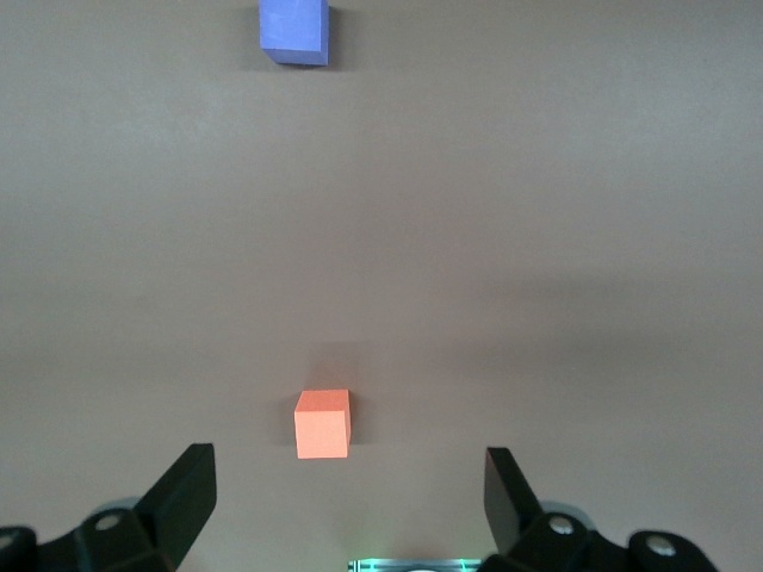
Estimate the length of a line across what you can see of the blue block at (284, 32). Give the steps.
Real size ≈ 6.6 cm
Edges: (260, 32), (328, 32)
Apparent size = 328 - 260 = 68 px
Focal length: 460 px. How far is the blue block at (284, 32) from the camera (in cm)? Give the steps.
Distance from the camera = focal length · real size / apparent size = 460 · 6.6 / 68 = 44.6 cm
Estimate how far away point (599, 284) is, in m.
0.571
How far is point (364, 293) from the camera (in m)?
0.570
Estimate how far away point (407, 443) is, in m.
0.622
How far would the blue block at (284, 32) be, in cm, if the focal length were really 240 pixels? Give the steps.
Distance from the camera = focal length · real size / apparent size = 240 · 6.6 / 68 = 23.3 cm
